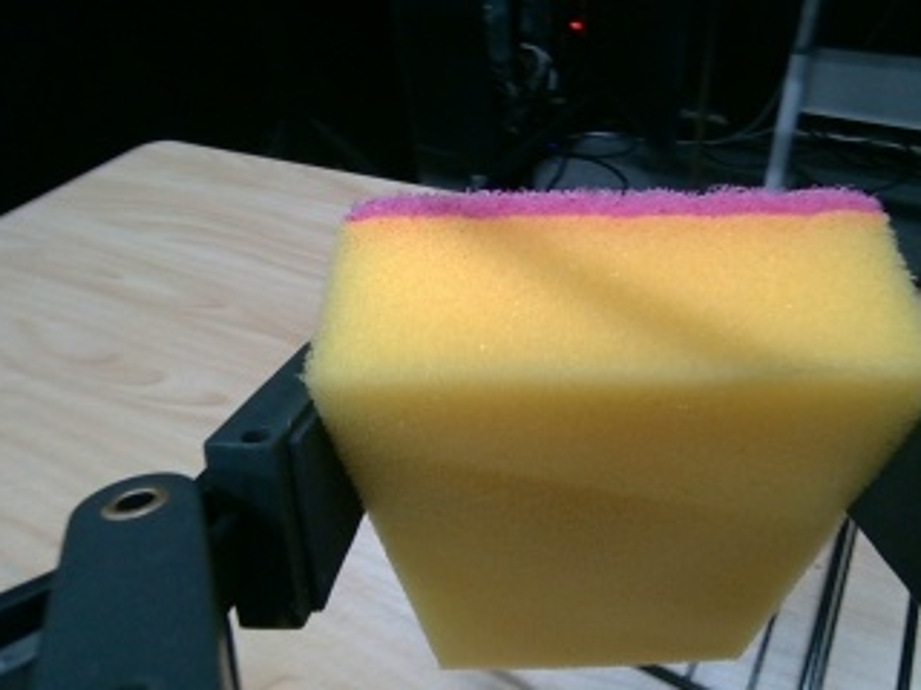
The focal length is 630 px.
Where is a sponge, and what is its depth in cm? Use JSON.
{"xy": [628, 375], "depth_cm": 5.9}
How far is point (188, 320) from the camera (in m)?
0.392
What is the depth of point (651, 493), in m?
0.074
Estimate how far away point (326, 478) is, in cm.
7.2
